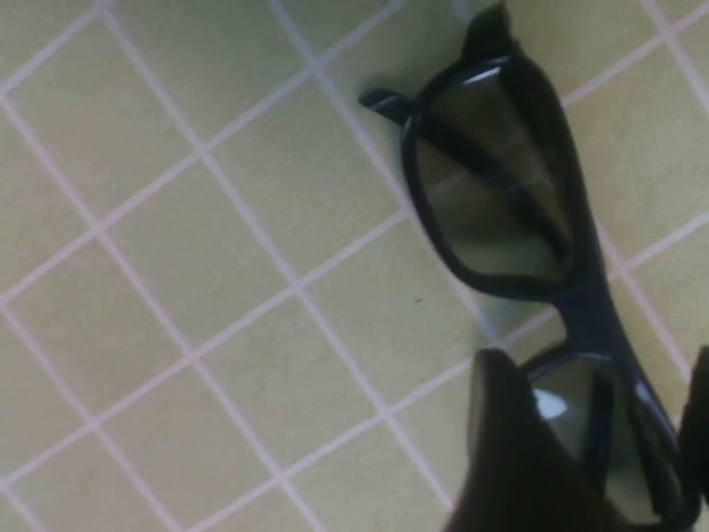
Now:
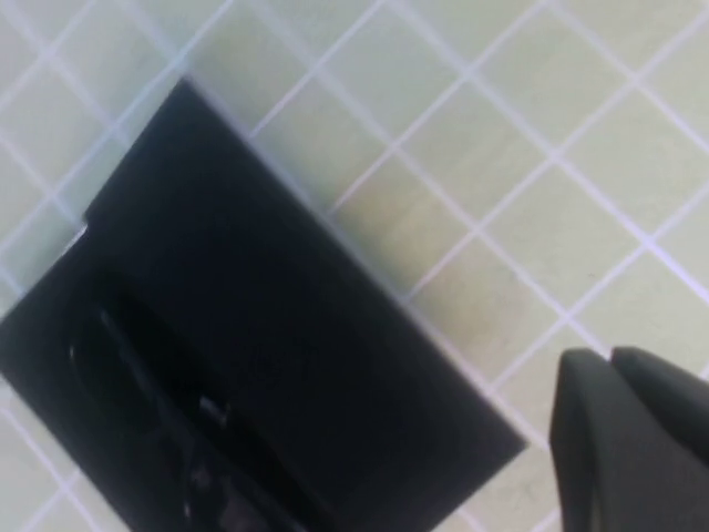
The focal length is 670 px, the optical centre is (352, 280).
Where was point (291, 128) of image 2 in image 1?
out of view
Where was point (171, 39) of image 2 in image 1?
out of view
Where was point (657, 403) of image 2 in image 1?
on the gripper
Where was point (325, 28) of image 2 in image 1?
out of view
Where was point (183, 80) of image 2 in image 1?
out of view
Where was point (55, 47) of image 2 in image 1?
out of view
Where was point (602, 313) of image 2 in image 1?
out of view
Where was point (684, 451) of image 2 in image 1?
on the gripper
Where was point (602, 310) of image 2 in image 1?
out of view
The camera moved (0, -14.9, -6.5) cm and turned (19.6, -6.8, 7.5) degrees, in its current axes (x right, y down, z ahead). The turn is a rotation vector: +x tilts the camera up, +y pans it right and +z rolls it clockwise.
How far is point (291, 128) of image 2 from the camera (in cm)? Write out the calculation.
Match in image 1: out of view, so can't triangulate
Depth by eye ~ 30.4 cm
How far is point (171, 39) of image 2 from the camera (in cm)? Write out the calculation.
Match in image 1: out of view, so can't triangulate
Depth by eye ~ 32.0 cm
